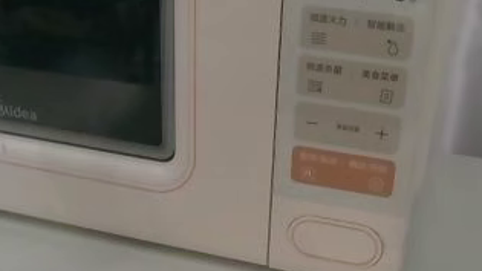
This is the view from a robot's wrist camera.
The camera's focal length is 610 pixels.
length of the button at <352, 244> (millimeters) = 57
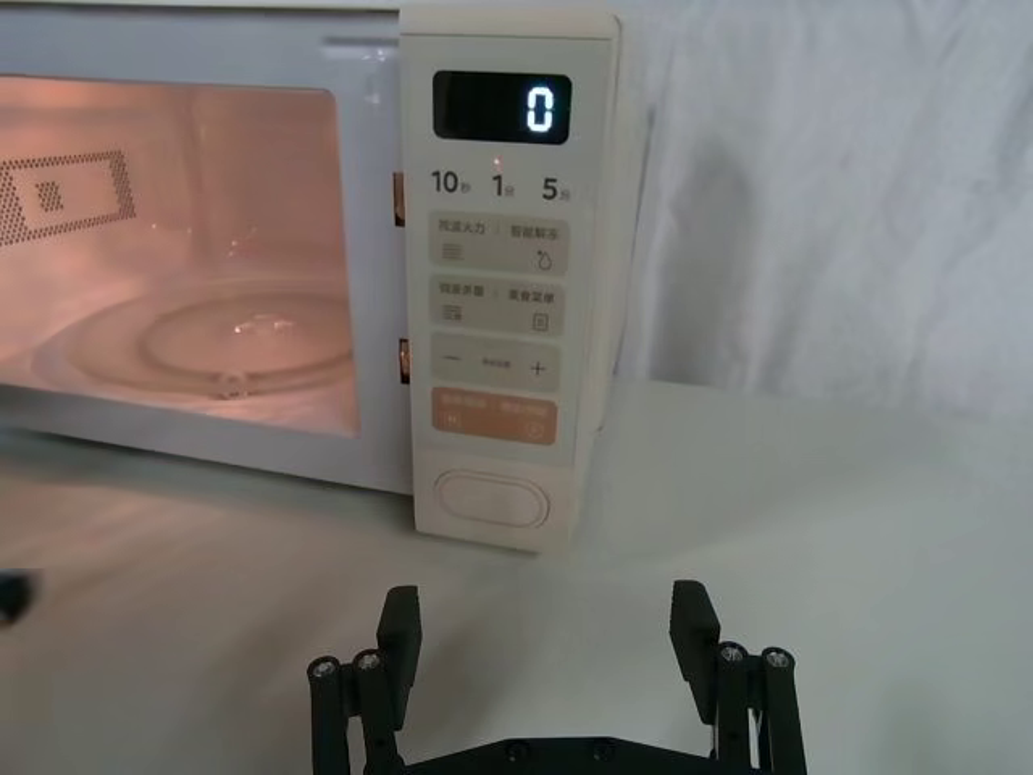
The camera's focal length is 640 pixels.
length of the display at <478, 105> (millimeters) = 52
